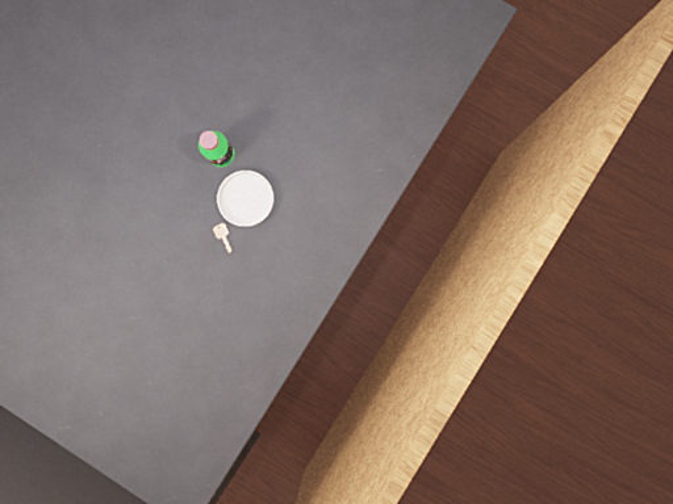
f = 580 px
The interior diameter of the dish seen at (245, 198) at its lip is 9.8 cm.
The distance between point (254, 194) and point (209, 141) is 13.7 cm.
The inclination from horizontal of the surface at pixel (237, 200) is 0°.
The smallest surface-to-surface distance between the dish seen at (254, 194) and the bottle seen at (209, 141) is 2.4 cm.
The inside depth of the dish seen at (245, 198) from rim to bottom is 1.3 cm.
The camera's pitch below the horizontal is 86°.
